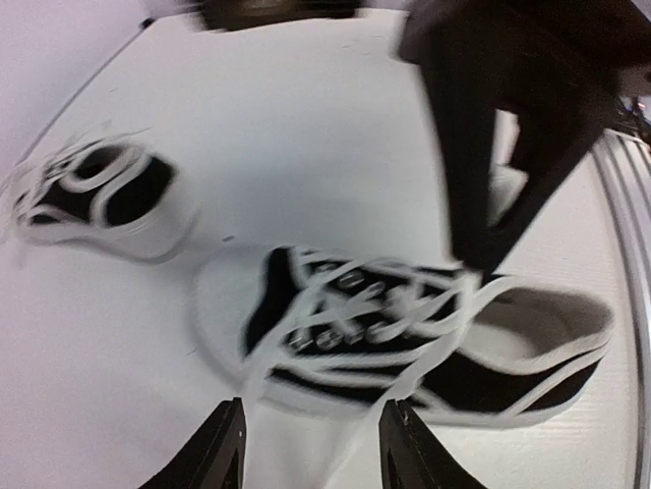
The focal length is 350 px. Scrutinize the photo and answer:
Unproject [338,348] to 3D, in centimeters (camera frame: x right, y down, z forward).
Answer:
(1.1, 5.4, 16.3)

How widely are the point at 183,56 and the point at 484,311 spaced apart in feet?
1.625

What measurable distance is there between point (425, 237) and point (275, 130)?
0.175 m

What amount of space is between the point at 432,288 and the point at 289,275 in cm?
7.9

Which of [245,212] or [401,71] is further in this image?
[401,71]

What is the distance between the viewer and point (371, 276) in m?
0.176

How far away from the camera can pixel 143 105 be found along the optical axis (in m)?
0.376

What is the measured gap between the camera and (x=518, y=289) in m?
0.145

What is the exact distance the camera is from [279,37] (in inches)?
17.13

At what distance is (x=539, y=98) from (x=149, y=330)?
0.853 feet

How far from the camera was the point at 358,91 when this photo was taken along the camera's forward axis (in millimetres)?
347

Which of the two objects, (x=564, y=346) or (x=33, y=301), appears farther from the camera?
(x=33, y=301)

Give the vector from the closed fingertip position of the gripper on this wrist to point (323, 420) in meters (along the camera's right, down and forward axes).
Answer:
(0.004, 0.056, 0.094)

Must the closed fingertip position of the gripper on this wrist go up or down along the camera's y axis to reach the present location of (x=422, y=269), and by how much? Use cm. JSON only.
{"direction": "up", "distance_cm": 3.6}

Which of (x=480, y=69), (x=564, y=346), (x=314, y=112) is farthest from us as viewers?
(x=314, y=112)

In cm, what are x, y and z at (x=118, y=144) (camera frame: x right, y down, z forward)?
(-14.7, -7.0, 22.2)

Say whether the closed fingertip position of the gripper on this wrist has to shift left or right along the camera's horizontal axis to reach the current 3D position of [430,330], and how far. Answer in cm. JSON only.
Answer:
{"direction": "right", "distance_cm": 5.1}

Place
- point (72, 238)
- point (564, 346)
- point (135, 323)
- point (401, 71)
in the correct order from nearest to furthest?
point (564, 346) < point (135, 323) < point (72, 238) < point (401, 71)

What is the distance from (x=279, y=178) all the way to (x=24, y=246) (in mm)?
285

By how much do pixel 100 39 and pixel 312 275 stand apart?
0.634 metres

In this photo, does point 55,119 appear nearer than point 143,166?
No

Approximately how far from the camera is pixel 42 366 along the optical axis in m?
0.211

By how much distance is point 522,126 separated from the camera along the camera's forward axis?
11.5 cm

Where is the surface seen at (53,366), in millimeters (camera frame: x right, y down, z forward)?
(-213, 103, 211)

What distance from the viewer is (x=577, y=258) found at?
0.742 ft

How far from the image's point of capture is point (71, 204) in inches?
8.32

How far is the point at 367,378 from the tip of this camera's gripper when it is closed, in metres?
0.065
